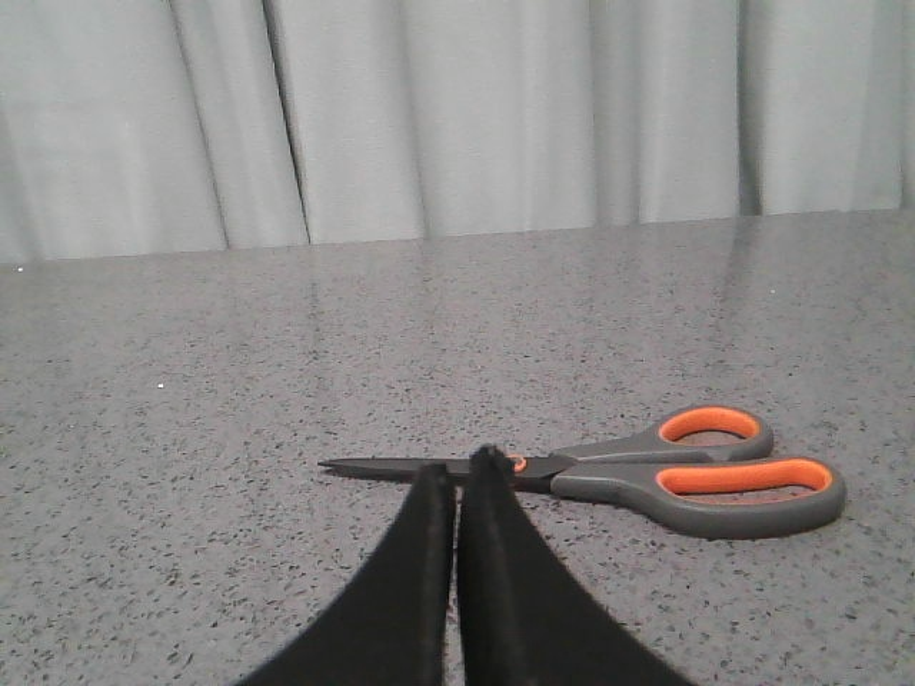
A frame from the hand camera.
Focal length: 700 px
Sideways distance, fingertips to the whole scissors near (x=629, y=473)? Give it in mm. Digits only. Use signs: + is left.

-68

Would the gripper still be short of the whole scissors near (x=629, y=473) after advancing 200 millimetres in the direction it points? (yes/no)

No

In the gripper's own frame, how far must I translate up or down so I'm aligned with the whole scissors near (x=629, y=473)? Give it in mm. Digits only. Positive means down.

80

